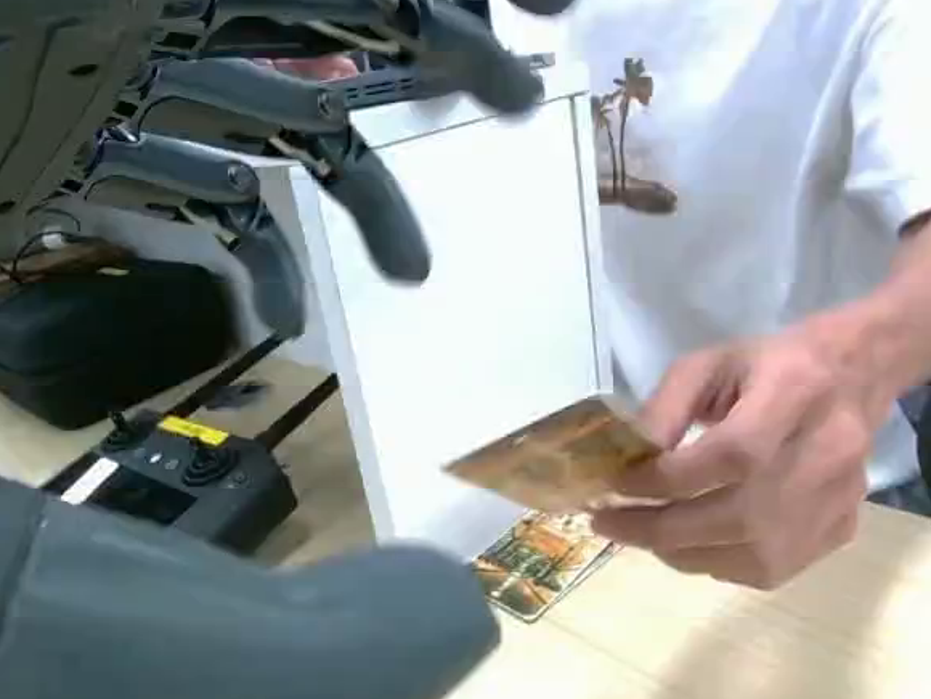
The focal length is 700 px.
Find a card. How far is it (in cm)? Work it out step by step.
Pixel: (546, 555)
Endpoints: (513, 527), (567, 590)
Apparent size = sqrt((567 - 513)^2 + (590 - 527)^2) = 83 px
Real size ≈ 4.6 cm
Distance from the camera = focal length * real size / apparent size = 700 * 4.6 / 83 = 38.8 cm
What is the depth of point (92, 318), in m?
0.643
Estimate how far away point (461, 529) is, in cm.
35.8
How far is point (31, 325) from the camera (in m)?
0.625
